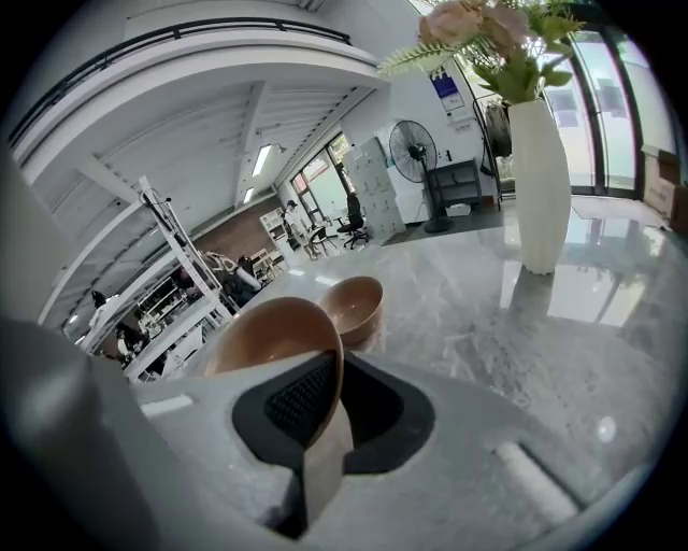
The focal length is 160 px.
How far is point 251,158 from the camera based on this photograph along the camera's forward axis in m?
2.894

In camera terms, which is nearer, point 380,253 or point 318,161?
point 380,253

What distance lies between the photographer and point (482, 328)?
14.6cm

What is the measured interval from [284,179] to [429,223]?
497.4cm

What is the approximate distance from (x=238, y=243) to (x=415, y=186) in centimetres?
540.9

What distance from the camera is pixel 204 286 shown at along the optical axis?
900mm

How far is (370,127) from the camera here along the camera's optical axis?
7.981 feet

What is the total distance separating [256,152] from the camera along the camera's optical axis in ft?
8.853

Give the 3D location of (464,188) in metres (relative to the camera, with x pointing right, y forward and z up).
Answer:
(1.904, 1.961, 1.272)

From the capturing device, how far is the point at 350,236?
159.11 inches

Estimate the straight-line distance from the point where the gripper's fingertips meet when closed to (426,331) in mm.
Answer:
140

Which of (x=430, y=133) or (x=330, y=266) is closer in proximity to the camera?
(x=330, y=266)

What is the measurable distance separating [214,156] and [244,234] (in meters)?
3.220

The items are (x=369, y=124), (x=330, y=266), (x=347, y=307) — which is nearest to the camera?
(x=347, y=307)

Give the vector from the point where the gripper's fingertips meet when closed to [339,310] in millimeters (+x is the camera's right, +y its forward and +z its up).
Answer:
(6, 174, -14)

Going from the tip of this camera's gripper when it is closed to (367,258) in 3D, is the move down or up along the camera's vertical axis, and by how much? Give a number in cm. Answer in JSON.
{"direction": "up", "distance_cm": 9.0}

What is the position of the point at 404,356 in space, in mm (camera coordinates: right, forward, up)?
(76, 171, -99)

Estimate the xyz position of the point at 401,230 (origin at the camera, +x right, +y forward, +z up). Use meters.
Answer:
(1.178, 2.953, 0.796)

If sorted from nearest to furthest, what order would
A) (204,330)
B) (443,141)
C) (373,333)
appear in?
(373,333), (443,141), (204,330)

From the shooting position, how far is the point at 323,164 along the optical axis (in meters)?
4.167

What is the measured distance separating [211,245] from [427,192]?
6211 mm

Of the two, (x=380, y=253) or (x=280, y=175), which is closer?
(x=380, y=253)

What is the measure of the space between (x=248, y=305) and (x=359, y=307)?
493 mm

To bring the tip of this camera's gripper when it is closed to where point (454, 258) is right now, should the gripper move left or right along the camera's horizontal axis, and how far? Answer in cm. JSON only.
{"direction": "right", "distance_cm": 22.0}

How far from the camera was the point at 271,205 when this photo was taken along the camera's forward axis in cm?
526.7

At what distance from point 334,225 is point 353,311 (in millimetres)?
4544

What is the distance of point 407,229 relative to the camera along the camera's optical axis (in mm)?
2797
